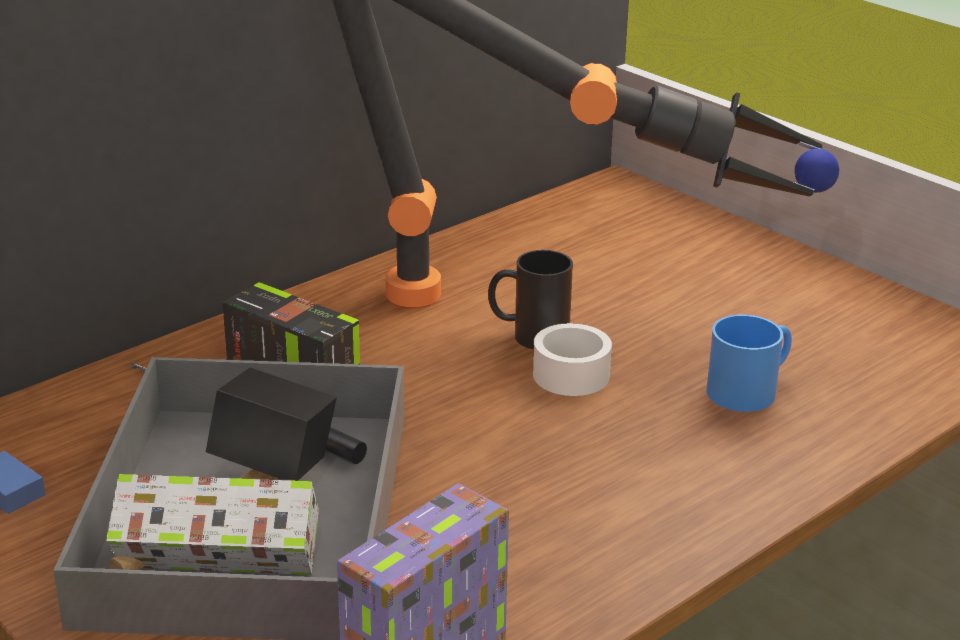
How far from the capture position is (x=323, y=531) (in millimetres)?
1632

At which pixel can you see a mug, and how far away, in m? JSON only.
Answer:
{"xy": [746, 368], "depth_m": 1.825}

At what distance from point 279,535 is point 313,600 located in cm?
8.8

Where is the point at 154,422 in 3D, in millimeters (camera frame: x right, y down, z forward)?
(-387, 122, 1807)

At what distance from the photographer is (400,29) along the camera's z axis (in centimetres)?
209.2

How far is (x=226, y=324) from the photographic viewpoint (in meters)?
1.911

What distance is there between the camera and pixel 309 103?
2.032m

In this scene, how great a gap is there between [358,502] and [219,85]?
1.930 feet

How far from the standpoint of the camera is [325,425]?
1.670m

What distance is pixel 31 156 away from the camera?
1.779 m

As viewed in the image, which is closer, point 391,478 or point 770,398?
point 391,478

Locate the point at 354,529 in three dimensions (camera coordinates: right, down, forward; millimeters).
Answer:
(-135, 226, 1636)

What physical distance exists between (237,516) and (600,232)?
928 millimetres

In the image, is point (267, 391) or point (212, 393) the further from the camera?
point (212, 393)

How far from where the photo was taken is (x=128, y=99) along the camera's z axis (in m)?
1.839

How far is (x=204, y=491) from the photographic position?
5.062 ft

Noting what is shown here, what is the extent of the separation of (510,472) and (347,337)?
27.6 cm

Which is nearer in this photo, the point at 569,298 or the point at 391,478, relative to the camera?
the point at 391,478
